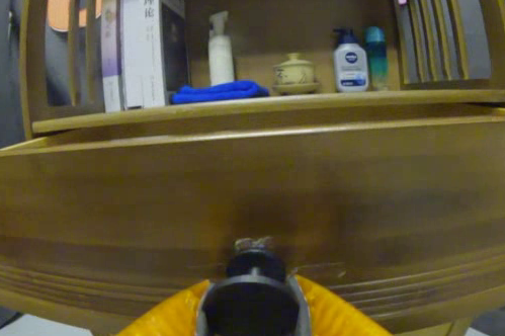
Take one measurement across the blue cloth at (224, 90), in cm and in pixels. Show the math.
Real size ≈ 14.4 cm
Edge pixels: (172, 96), (264, 87)
Size in the image = √((264 - 172)² + (96 - 87)²) = 92 px
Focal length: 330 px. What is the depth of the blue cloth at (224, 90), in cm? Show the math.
Distance from the camera = focal length × real size / size in the image = 330 × 14.4 / 92 = 51.7 cm
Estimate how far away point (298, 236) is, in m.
0.138
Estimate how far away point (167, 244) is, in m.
0.142
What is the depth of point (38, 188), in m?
0.138
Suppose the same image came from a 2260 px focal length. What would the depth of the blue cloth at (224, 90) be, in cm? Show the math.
Distance from the camera = focal length × real size / size in the image = 2260 × 14.4 / 92 = 353.7 cm
